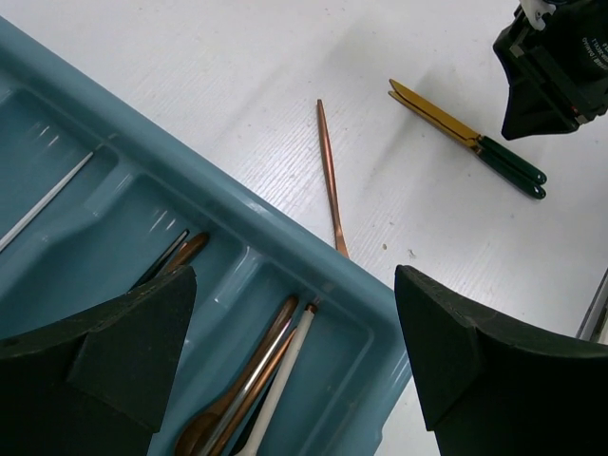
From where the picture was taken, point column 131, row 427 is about 9.8 cm away.
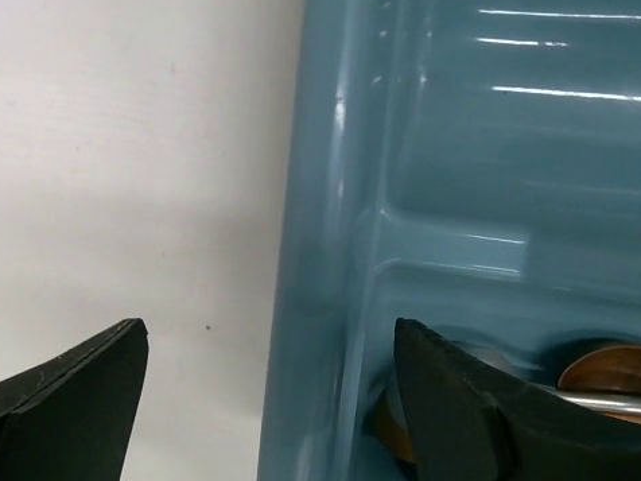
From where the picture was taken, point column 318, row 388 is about 15.9 cm away.
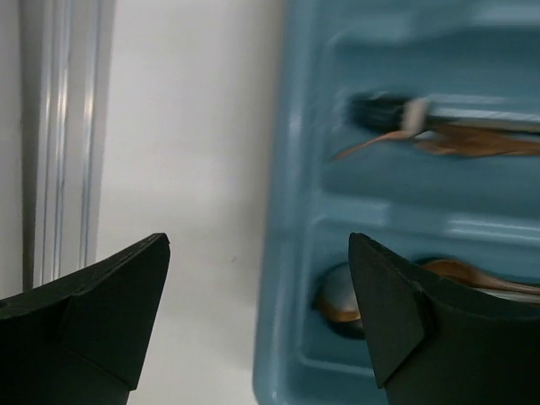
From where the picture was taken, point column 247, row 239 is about 30.2 cm away.
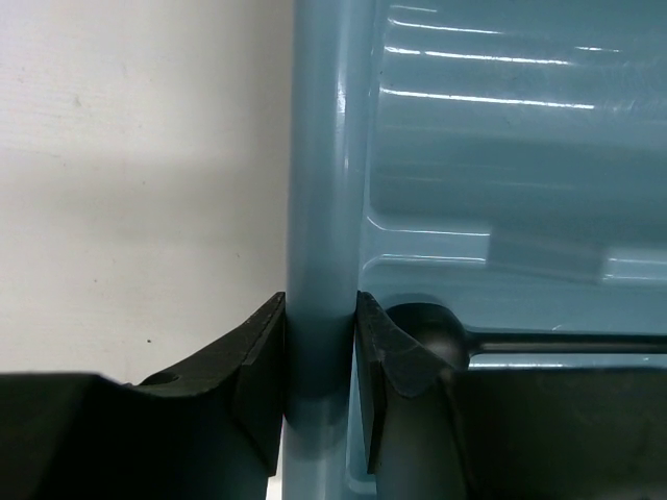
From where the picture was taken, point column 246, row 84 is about 18.5 cm away.
